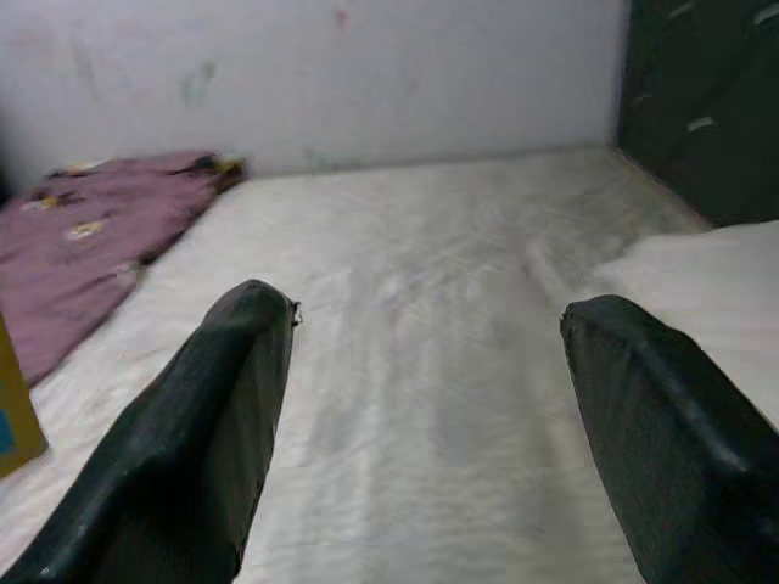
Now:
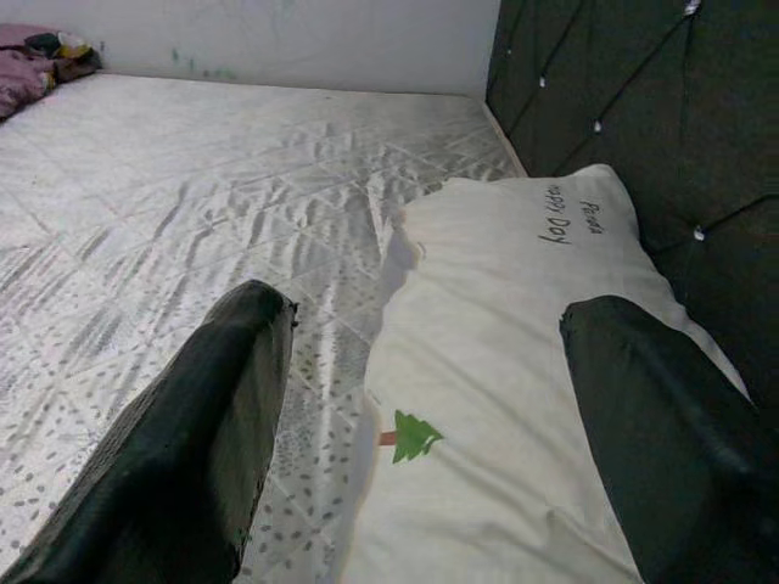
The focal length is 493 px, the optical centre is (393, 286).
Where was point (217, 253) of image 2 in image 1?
[411, 338]
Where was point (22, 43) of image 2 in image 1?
[191, 165]
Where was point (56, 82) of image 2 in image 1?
[217, 193]
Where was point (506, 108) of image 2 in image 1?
[650, 152]
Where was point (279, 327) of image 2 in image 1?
on the gripper
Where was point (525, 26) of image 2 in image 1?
[664, 69]
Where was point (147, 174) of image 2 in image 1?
[318, 267]
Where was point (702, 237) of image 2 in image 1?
out of view
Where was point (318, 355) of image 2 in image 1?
[555, 439]
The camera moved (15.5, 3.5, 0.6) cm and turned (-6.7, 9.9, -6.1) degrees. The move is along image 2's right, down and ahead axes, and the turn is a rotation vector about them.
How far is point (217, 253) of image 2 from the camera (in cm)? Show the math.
In image 1: (411, 338)
Lens distortion: small
Without the rotation = (411, 338) rotated by (6.7, -9.9, 6.1) degrees = (323, 277)
Parallax in x = 323 - 217 = 106 px
Pixels from centre = 323 - 393 = -70 px
Depth = (focal length · move right - pixels from centre · move ahead) / parallax = (493 · 15.5 - (-70) · 0.6) / 106 = (7641.5 - (-42)) / 106 = 7683.5 / 106 = 72.5 cm
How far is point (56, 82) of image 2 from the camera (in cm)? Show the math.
In image 1: (217, 193)
Lens distortion: small
Without the rotation = (217, 193) rotated by (6.7, -9.9, 6.1) degrees = (121, 96)
Parallax in x = 121 - 56 = 65 px
Pixels from centre = 121 - 393 = -272 px
Depth = (focal length · move right - pixels from centre · move ahead) / parallax = (493 · 15.5 - (-272) · 0.6) / 65 = (7641.5 - (-163.2)) / 65 = 7804.7 / 65 = 120.1 cm
